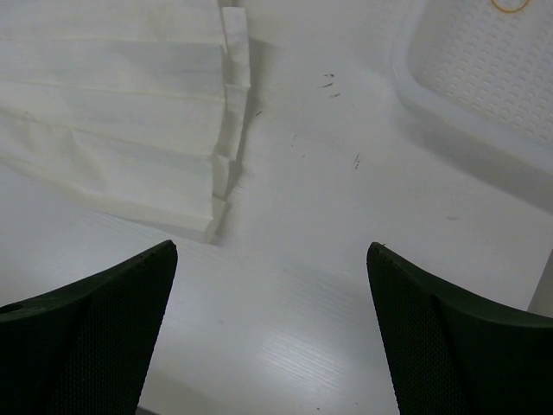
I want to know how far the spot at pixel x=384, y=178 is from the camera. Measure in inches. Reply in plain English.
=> 14 inches.
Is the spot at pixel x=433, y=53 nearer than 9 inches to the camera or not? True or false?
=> False.
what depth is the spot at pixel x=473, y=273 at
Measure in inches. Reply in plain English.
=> It's 14 inches away.
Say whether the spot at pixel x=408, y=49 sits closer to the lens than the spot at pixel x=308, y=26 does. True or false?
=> True.
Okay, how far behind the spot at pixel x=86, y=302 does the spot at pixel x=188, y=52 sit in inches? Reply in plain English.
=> by 11 inches
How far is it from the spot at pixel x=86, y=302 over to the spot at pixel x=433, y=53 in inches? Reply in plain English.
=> I get 15 inches.
